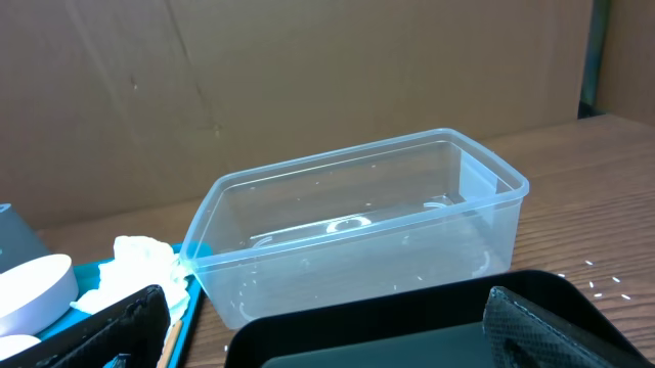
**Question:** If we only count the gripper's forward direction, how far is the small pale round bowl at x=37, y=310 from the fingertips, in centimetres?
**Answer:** 19.6 cm in the pointing direction.

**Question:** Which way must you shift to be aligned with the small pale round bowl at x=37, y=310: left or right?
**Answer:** Easy: left.

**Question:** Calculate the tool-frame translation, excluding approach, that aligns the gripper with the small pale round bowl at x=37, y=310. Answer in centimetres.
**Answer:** Go 31.6 cm to the left and 20.6 cm down.

